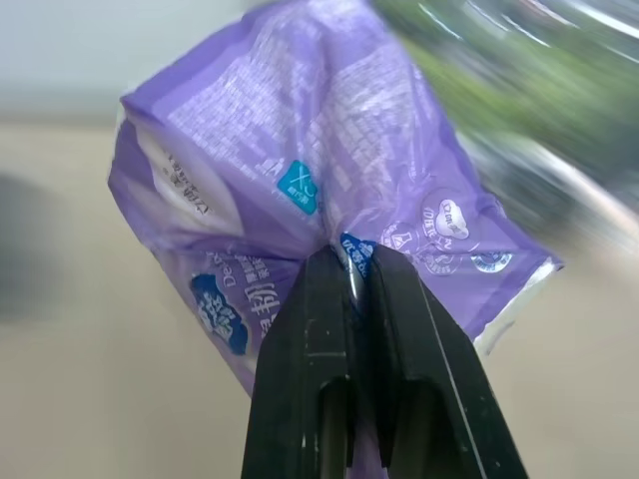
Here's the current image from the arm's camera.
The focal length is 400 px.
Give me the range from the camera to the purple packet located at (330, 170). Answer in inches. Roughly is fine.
About 4 in
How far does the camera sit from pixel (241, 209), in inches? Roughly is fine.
About 4 in
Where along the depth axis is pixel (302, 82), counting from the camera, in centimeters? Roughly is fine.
About 12 cm
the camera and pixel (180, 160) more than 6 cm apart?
Yes
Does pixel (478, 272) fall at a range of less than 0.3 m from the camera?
Yes
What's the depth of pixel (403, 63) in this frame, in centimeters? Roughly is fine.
About 12 cm
